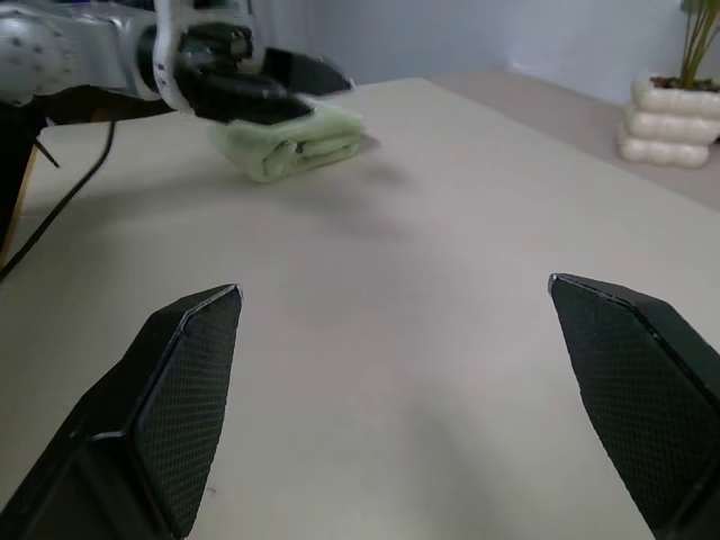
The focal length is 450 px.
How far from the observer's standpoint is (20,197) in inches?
17.11

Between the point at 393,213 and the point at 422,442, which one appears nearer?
the point at 422,442

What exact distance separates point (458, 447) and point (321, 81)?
0.918ft

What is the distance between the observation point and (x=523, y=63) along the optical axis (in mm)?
793

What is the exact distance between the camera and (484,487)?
7.38 inches

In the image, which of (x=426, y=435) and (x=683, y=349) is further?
(x=426, y=435)

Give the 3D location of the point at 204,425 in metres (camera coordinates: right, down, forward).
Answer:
(-0.025, 0.026, 0.075)

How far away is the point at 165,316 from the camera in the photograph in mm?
75

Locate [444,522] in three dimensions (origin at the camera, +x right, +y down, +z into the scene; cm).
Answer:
(3.7, 10.2, 17.9)

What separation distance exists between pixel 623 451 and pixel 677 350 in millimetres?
21

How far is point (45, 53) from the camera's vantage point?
31.0 centimetres

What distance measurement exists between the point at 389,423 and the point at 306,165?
319 millimetres

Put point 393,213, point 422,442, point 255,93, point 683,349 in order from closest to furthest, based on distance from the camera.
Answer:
point 683,349 < point 422,442 < point 255,93 < point 393,213

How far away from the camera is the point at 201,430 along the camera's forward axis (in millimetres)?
74

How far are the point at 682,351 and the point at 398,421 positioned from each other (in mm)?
171

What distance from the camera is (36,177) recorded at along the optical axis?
0.471 m

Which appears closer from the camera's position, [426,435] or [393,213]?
[426,435]

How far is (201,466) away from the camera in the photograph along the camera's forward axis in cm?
7.4

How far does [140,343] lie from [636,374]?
0.259 feet

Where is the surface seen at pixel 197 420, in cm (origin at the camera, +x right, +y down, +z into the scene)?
(-2.6, 2.4, 7.2)

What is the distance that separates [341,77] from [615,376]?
32.2cm

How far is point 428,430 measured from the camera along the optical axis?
215 mm

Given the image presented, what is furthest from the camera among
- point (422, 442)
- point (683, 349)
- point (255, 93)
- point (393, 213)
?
point (393, 213)
